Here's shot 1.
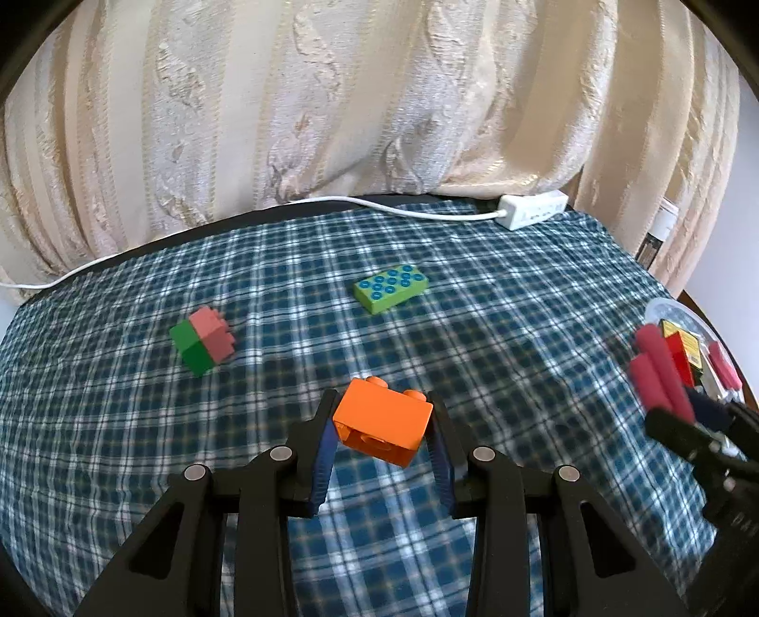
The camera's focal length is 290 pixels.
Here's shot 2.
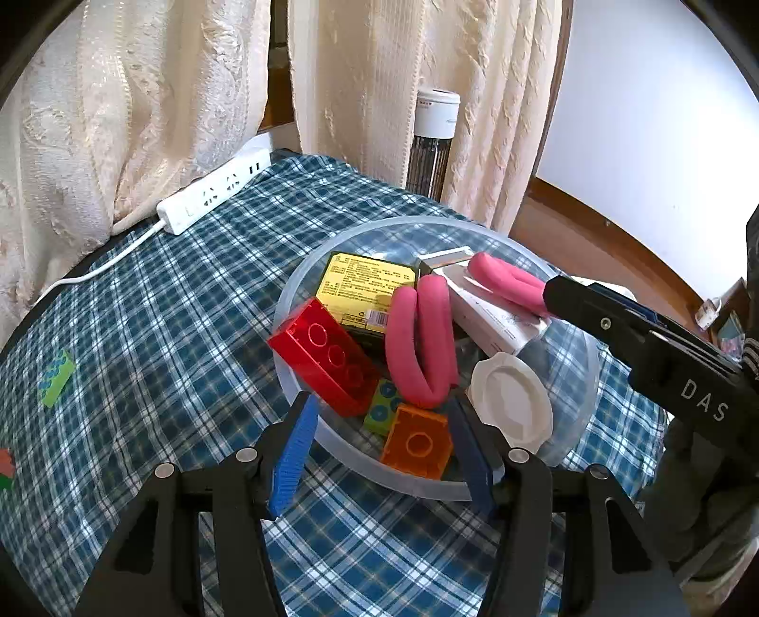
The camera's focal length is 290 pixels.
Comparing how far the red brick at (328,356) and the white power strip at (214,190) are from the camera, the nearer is the red brick.
